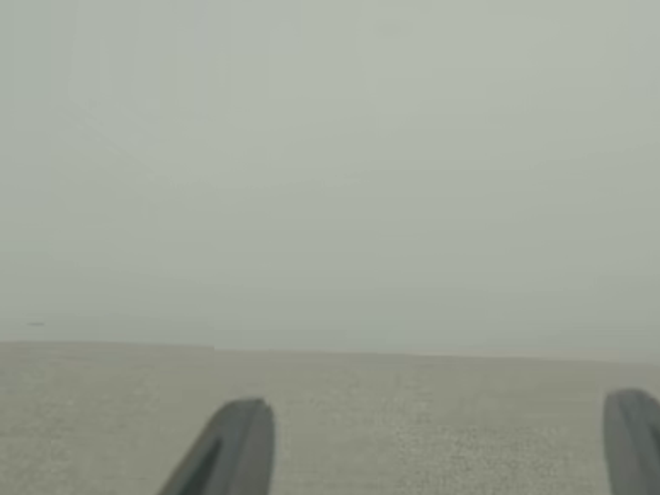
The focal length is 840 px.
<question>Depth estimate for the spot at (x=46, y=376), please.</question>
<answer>0.454 meters</answer>
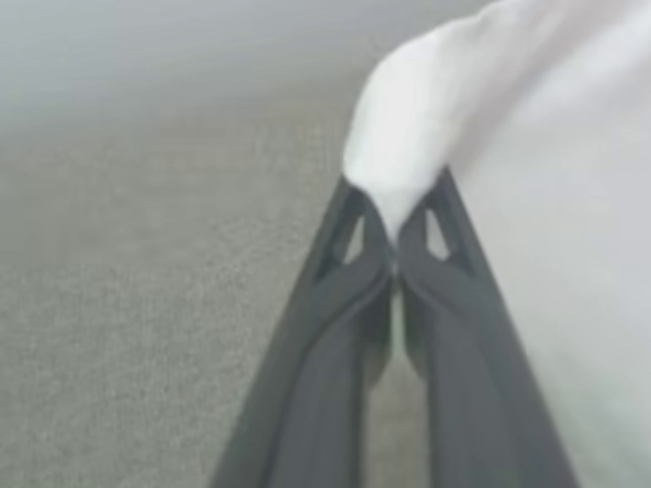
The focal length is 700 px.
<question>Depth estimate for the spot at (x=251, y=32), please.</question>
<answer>0.509 meters</answer>
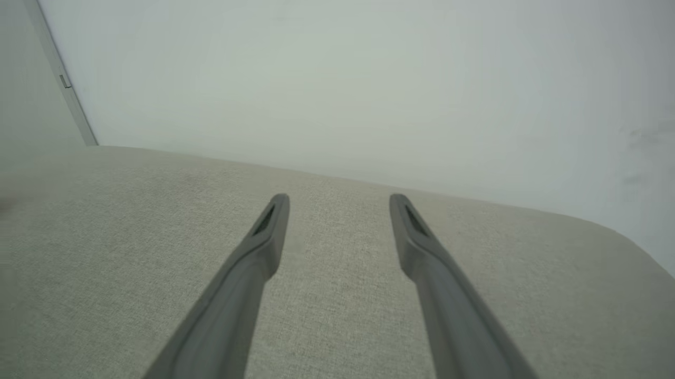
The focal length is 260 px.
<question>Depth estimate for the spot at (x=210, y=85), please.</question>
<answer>0.604 meters</answer>
